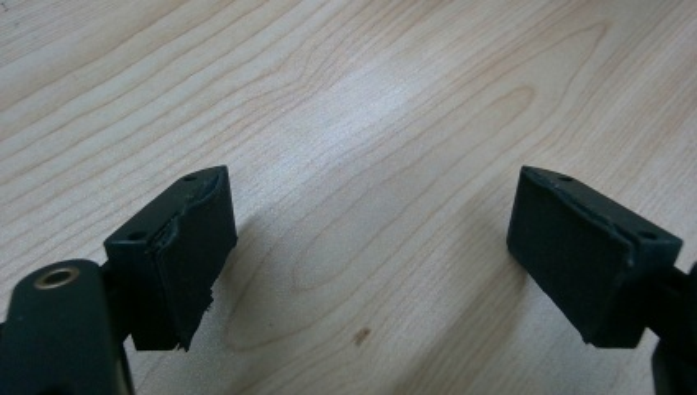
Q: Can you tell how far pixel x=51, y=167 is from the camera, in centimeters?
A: 11.3
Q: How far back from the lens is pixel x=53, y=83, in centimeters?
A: 12.7
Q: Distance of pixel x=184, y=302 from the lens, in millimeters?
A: 68
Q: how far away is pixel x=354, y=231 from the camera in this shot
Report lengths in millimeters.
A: 105
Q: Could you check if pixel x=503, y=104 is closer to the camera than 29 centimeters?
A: yes
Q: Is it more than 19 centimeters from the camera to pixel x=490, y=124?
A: no
